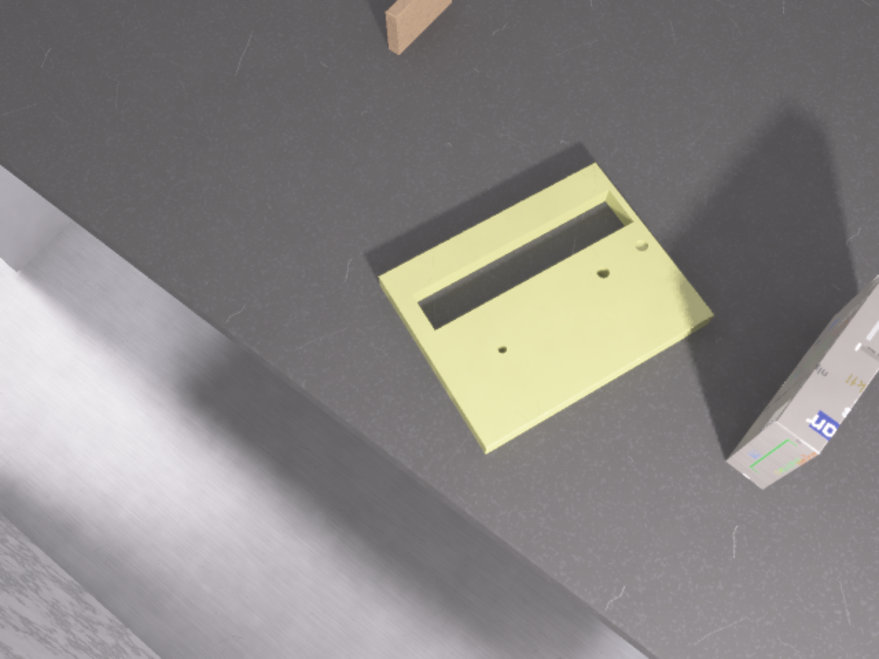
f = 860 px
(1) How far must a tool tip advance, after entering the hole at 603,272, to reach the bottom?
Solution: 1cm
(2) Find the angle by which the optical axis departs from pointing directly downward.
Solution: 23 deg
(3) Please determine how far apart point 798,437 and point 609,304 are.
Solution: 17cm
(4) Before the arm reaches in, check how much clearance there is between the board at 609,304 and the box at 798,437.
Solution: 7cm
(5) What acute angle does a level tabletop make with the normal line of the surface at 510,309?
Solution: 90 deg
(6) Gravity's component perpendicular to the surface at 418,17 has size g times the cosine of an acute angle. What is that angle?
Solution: 90 deg
